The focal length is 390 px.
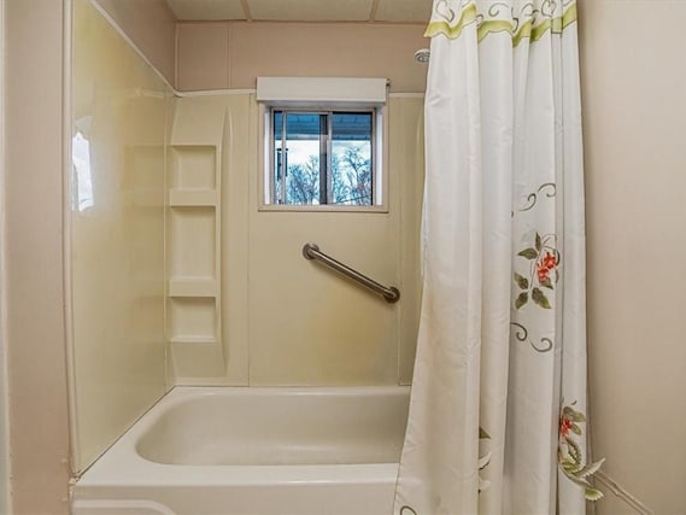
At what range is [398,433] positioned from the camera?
5.31 feet

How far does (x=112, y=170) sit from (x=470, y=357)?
1.10 meters

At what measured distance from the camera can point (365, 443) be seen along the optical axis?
1.63m

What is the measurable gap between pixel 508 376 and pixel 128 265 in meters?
1.14

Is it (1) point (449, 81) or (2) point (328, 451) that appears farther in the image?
(2) point (328, 451)

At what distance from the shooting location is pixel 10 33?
0.88 metres

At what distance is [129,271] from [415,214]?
1112mm

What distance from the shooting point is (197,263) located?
5.31ft

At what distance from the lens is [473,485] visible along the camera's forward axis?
889 millimetres

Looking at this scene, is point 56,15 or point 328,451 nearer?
point 56,15

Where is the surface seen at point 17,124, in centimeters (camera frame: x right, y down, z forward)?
(-77, -31, 89)

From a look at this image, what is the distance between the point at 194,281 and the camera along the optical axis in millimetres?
1596

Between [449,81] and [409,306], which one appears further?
[409,306]

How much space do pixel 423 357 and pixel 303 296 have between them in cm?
75

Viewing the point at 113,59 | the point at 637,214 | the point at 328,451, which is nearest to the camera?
the point at 637,214

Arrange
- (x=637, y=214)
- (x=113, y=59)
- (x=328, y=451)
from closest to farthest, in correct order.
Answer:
1. (x=637, y=214)
2. (x=113, y=59)
3. (x=328, y=451)

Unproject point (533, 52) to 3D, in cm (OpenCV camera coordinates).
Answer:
(45, -49, 95)

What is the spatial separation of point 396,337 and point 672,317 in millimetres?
1035

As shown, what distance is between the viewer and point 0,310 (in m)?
0.87

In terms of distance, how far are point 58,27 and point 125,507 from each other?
1.16 m

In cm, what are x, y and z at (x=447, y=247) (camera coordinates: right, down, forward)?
(25, -2, 94)

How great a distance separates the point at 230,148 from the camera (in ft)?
5.32

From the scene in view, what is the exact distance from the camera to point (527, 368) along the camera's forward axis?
0.94m
